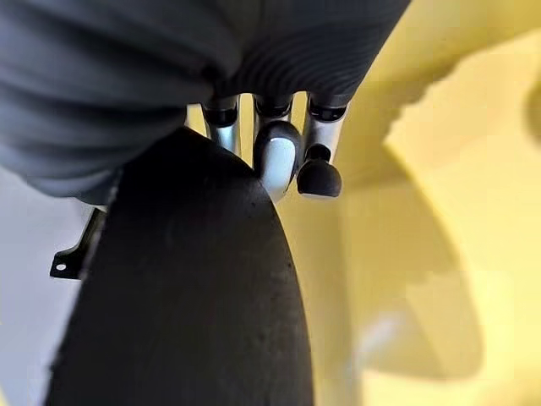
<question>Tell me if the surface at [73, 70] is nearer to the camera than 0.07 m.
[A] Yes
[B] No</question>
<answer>A</answer>
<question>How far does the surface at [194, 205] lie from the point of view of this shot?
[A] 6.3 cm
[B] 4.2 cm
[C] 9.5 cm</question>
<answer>A</answer>
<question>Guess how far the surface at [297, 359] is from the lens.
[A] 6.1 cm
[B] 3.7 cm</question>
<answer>A</answer>
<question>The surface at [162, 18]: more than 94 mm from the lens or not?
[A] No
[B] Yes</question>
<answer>A</answer>
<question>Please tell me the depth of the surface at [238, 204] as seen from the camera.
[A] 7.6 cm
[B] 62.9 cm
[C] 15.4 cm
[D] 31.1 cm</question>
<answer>A</answer>
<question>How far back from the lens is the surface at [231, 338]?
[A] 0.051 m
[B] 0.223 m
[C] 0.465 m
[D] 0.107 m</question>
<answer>A</answer>
